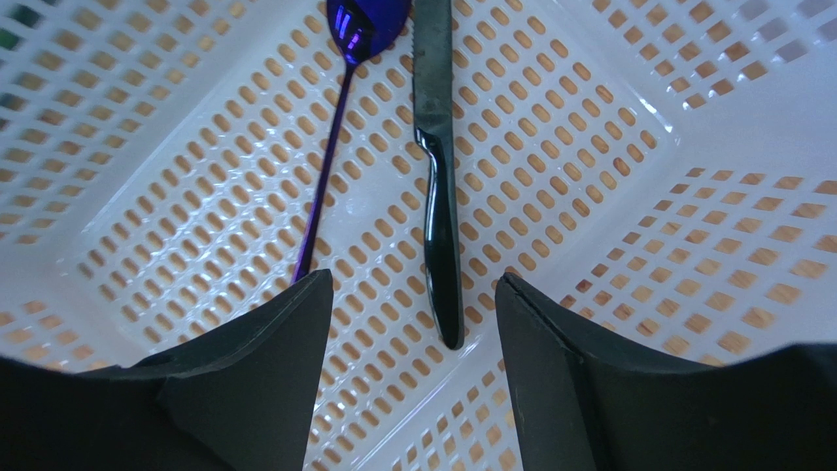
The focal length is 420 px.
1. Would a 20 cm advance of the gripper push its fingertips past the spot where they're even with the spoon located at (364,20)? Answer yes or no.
yes
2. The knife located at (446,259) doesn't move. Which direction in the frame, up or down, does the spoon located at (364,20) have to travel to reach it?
down
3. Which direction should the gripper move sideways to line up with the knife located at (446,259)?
right
